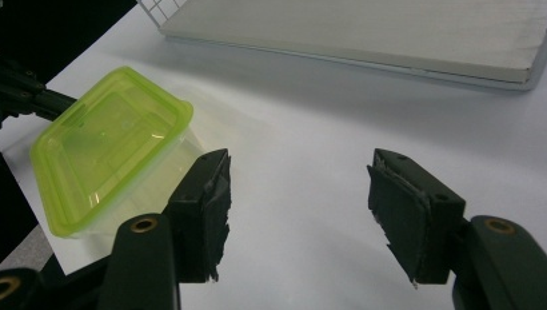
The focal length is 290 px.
What depth does the camera see the green-lidded box near (x=107, y=146) at (cm)? Leave out the unit. 25.0
What is the distance between the camera and pixel (x=243, y=170) (cm)? Leave out the unit. 21.0
i need the depth for pixel (x=236, y=118)
[cm] Leave out the unit. 24.4
distance camera pixel (x=350, y=40)
[cm] Leave out the unit. 21.7
Work out how much farther pixel (x=222, y=112) lies from the camera than pixel (x=408, y=128) does. [cm] Leave out the unit. 7.9
Is the gap between the camera and pixel (x=230, y=298) smaller than 6.8 cm? (Y/N) N
How far is the green-lidded box near (x=107, y=146) to pixel (x=302, y=271) (cm)? Leave out the unit. 19.8
